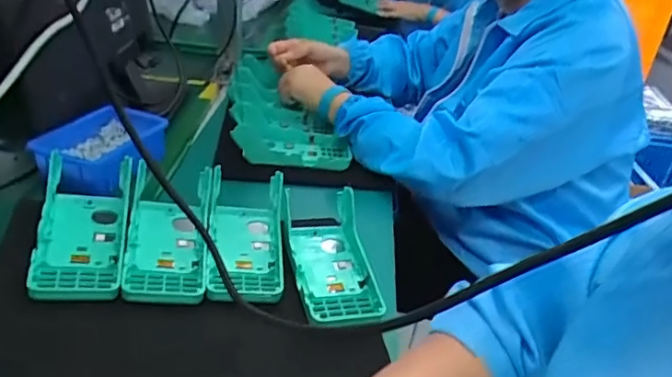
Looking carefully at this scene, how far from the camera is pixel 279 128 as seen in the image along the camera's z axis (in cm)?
84.0

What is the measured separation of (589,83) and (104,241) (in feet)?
2.05

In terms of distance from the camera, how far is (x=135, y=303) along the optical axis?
489mm

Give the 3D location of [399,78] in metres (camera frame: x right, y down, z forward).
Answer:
(0.127, -0.218, 1.089)

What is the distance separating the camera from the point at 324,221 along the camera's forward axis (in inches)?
25.61

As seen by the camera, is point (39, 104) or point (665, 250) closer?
point (665, 250)

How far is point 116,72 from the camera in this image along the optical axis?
81.2cm

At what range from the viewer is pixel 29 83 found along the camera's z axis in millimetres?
648

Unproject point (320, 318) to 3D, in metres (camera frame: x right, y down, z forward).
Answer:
(-0.014, 0.118, 0.498)

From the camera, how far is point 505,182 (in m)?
0.76

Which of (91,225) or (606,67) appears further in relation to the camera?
(606,67)

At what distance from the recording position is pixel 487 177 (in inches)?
29.04

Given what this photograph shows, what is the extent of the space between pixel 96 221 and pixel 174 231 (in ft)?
0.26

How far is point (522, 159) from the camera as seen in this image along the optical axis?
29.03 inches

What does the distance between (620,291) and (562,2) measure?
2.051 feet

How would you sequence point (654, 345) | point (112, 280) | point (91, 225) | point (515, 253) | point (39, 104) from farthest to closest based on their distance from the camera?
point (515, 253)
point (39, 104)
point (91, 225)
point (112, 280)
point (654, 345)

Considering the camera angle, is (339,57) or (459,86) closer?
(459,86)

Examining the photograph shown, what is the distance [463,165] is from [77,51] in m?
0.50

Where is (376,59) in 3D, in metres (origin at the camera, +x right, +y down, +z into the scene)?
(0.076, -0.246, 1.049)

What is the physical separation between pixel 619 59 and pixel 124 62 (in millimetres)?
693

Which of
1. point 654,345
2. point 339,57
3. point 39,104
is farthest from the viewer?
point 339,57

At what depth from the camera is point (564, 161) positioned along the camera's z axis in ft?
2.57

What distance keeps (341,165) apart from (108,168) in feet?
1.01
